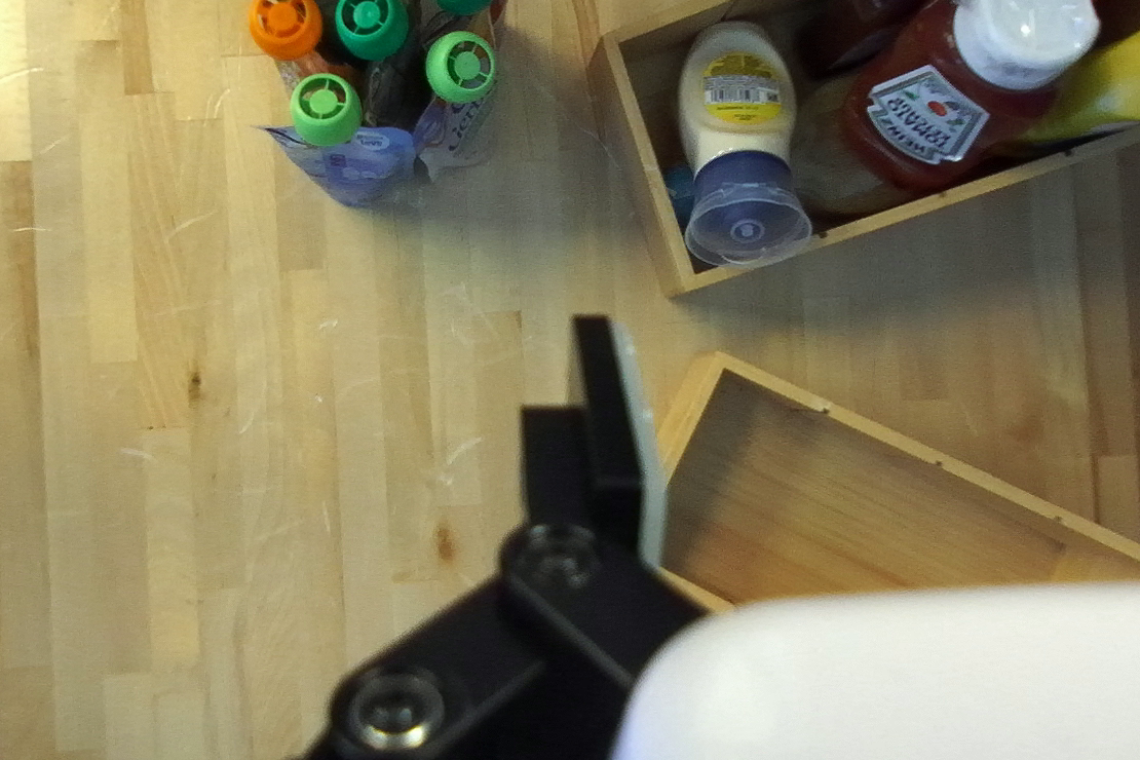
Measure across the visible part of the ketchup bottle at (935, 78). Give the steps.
Real size ≈ 6.9 cm
Opposite edges: (899, 34), (991, 147)
Apparent size = sqrt((991 - 899)^2 + (147 - 34)^2) = 146 px
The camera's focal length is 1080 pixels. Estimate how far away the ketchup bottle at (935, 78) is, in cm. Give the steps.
Distance from the camera = focal length * real size / apparent size = 1080 * 6.9 / 146 = 51.0 cm
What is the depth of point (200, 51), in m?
0.636
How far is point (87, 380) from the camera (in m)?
0.629
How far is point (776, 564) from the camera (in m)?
0.632
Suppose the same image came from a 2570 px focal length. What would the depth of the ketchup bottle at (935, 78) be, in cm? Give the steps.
Distance from the camera = focal length * real size / apparent size = 2570 * 6.9 / 146 = 121.5 cm
